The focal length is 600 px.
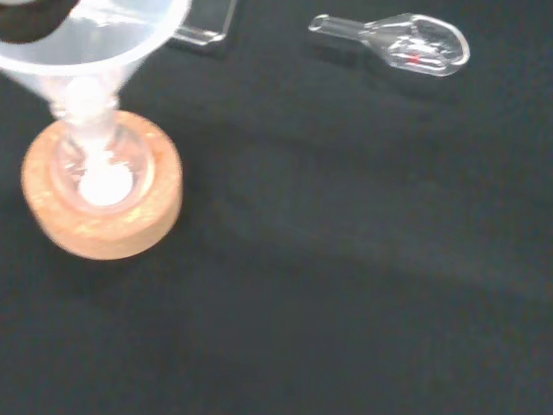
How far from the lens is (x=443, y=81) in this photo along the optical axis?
0.418 meters

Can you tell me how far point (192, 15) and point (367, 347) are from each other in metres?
0.245

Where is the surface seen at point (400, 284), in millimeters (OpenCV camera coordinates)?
(72, 44, 349)

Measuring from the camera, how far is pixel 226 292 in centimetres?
33.1

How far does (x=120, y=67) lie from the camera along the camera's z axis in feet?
0.705

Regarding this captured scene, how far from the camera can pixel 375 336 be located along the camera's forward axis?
0.334 meters

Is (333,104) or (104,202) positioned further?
(333,104)

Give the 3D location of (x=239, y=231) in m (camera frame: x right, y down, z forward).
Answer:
(-0.021, 0.014, 0.347)

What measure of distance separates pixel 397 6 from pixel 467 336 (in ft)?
0.790

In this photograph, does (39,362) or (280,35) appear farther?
(280,35)

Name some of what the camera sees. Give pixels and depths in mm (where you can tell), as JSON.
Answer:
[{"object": "small clear glass scoop", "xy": [399, 42]}, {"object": "cork ring", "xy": [102, 221]}, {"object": "small round-bottom flask", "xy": [100, 172], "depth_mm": 309}, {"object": "clear funnel", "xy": [113, 29]}]

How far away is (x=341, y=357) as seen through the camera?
0.326 meters

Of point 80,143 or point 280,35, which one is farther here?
point 280,35

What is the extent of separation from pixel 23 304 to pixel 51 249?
3.2cm

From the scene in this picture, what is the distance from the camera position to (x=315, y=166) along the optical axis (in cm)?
37.4

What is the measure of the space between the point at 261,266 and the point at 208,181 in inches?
2.39

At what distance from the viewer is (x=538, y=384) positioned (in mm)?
337

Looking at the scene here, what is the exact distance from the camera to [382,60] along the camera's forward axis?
1.370 ft
